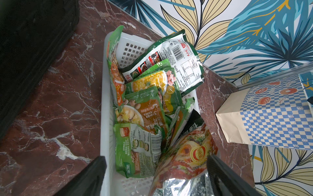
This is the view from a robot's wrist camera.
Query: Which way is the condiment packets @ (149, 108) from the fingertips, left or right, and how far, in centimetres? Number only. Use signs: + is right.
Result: -1.8
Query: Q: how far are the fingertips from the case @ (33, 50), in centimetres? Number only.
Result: 24.8
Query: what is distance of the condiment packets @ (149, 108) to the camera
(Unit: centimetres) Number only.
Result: 27.6
